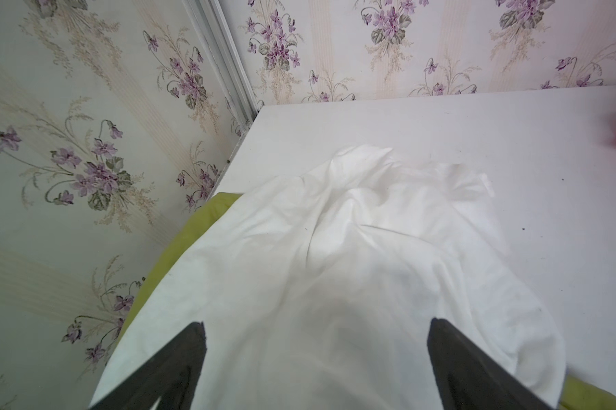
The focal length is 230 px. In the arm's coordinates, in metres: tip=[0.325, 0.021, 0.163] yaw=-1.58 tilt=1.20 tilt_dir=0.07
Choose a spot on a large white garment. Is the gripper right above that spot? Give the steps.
Large white garment: at (358, 249)
Where the gripper would land: (349, 380)
Gap right in the image ~ 0.023 m
Gap up in the image ~ 0.088 m
Image right, in the arm's axes = (cos(yaw), sin(yaw)) = (cos(-1.58), sin(-1.58)) = (-0.009, -1.000)
Image up, in the arm's axes = (-sin(yaw), cos(yaw)) = (1.000, -0.009)
Move = gap right * image right + gap up * image up = 0.023 * (-0.009, -1.000) + 0.088 * (1.000, -0.009) = (0.088, -0.024) m
Target = tip + move = (0.325, 0.021) + (0.088, -0.024) = (0.413, -0.003) m
Length of the move = sqrt(0.088**2 + (-0.024)**2) = 0.091 m
Lined up (within 0.02 m)? 0.091 >= 0.02, so no
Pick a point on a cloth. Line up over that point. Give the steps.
Cloth: at (219, 204)
Where the gripper would land: (349, 380)
Gap right in the image ~ -0.149 m
Gap up in the image ~ 0.178 m
Image right, in the arm's axes = (cos(yaw), sin(yaw)) = (cos(-1.58), sin(-1.58)) = (-0.009, -1.000)
Image up, in the arm's axes = (-sin(yaw), cos(yaw)) = (1.000, -0.009)
Move = gap right * image right + gap up * image up = -0.149 * (-0.009, -1.000) + 0.178 * (1.000, -0.009) = (0.179, 0.147) m
Target = tip + move = (0.325, 0.021) + (0.179, 0.147) = (0.504, 0.168) m
Length of the move = sqrt(0.179**2 + 0.147**2) = 0.232 m
Lined up before moving (within 0.02 m)? 0.232 >= 0.02, so no
